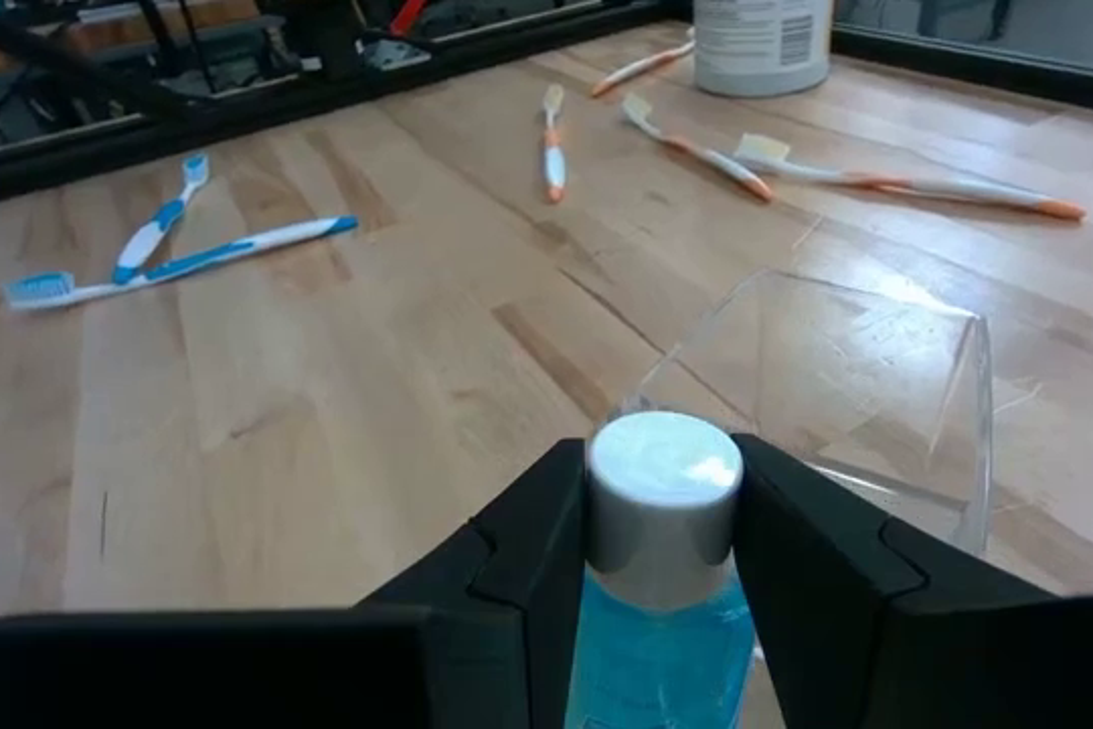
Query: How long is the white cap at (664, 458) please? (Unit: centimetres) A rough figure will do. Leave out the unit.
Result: 3
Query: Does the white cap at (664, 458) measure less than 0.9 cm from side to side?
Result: nope
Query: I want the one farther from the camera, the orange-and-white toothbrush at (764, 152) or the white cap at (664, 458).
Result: orange-and-white toothbrush
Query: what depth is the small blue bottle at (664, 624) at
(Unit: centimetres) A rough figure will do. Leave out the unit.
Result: 10
